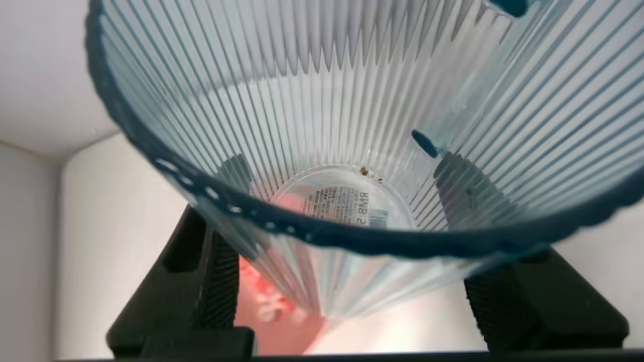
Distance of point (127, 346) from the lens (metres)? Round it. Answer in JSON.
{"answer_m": 0.06}

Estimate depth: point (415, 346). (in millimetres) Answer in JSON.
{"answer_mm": 267}

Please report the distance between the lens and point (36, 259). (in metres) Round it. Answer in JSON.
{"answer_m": 0.40}

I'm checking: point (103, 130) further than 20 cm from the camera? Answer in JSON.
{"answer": true}

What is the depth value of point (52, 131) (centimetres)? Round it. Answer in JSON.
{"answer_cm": 43}

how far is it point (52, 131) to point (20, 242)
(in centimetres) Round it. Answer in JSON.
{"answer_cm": 15}

